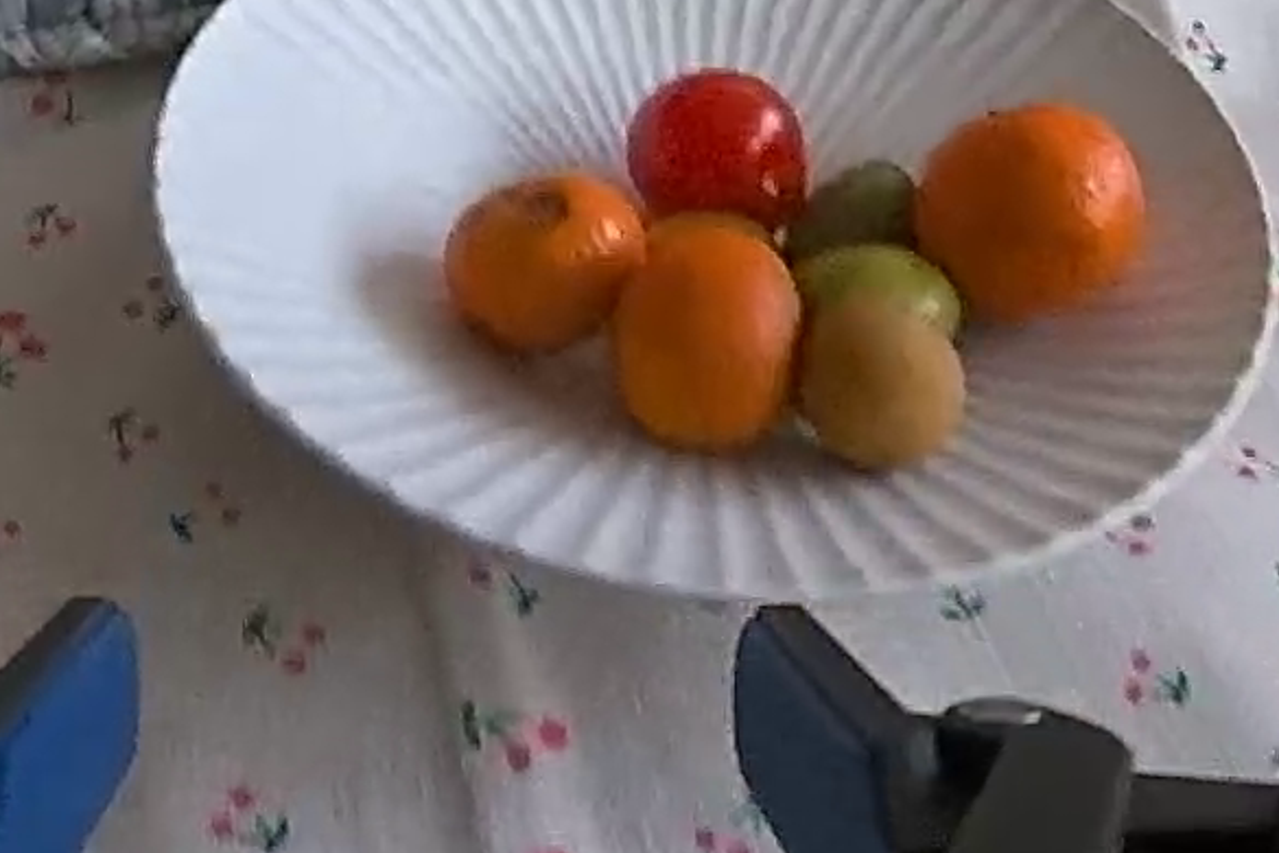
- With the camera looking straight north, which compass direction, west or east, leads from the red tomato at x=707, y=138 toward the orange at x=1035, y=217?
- east
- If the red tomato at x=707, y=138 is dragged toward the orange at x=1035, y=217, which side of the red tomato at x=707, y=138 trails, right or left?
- left
